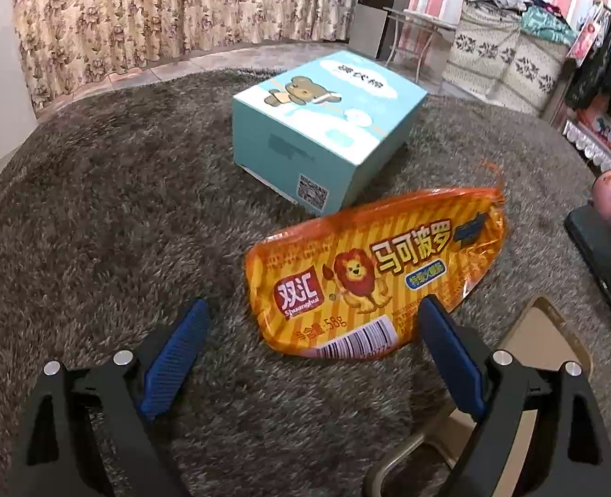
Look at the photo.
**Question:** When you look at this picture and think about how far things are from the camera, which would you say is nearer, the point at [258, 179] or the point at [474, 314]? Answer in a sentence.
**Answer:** Comparing how far the point at [258, 179] and the point at [474, 314] are from the camera, the nearer is the point at [474, 314].

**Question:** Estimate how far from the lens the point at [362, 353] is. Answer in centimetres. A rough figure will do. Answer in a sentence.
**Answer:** The distance between the lens and the point at [362, 353] is 10 cm.

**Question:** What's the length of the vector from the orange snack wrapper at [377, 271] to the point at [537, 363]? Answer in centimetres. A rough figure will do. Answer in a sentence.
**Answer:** distance from the orange snack wrapper at [377, 271] to the point at [537, 363] is roughly 11 cm

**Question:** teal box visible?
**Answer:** Yes.

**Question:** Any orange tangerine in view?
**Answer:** No.

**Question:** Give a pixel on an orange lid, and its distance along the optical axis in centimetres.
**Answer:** There isn't an orange lid in this view.

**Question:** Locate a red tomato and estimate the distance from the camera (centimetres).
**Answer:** There isn't a red tomato in this view.

